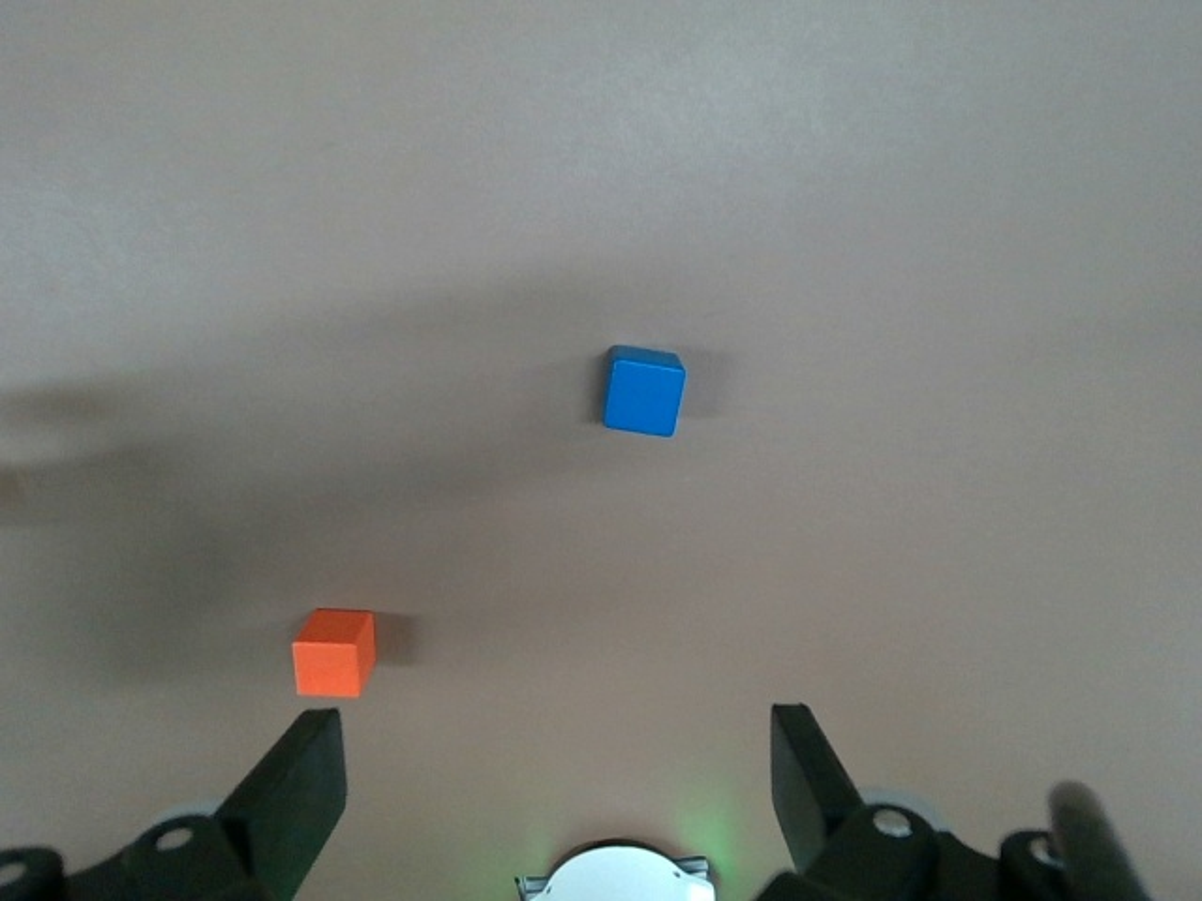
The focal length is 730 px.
(1) To approach the orange-red cube at (335, 642), should a gripper at the image's centre head right or left in the picture?
Solution: Left
(2) Tap the orange-red cube at (335, 642) on its side farthest from the blue block at (645, 395). Does it scoot right or left as the camera sees it?
Solution: Right
